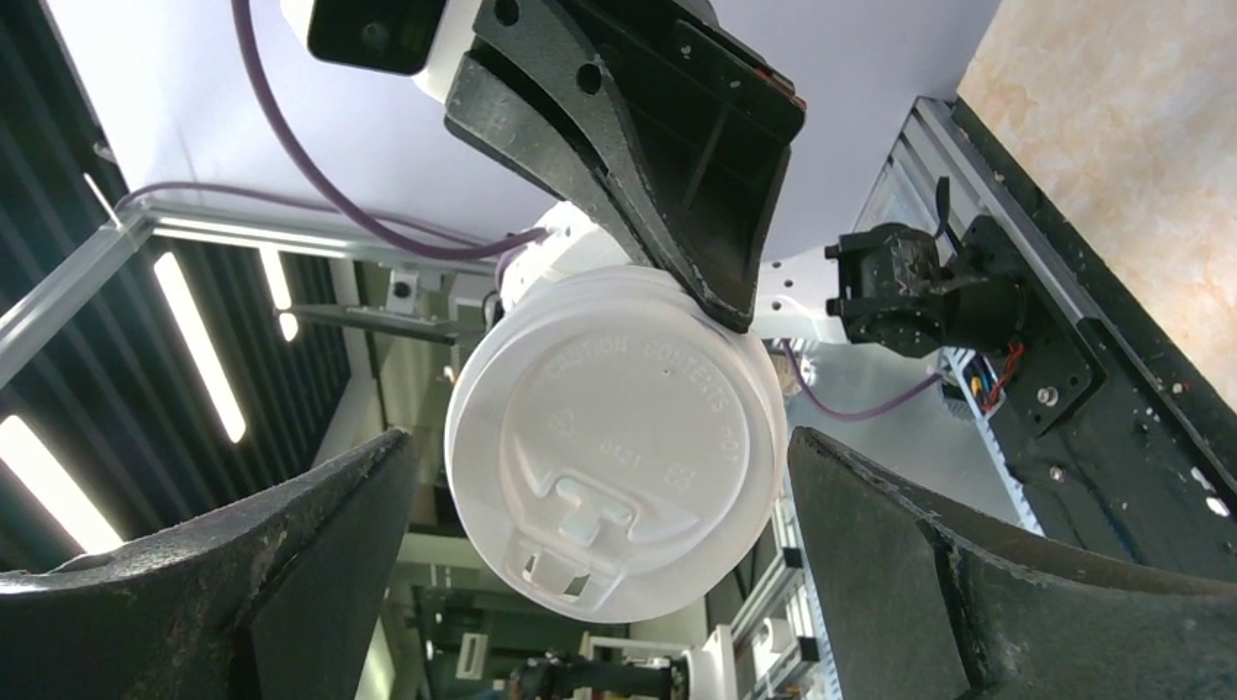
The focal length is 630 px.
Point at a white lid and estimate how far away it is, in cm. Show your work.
Location: (616, 416)
Endpoints: (477, 350), (750, 545)
Apparent size = sqrt((750 - 477)^2 + (545 - 350)^2) = 335 px
Physical size: about 8.5 cm
Distance = focal length * physical size / apparent size = 630 * 8.5 / 335 = 16.0 cm
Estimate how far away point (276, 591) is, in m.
0.087
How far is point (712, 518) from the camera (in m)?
0.163
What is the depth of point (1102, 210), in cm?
42.7
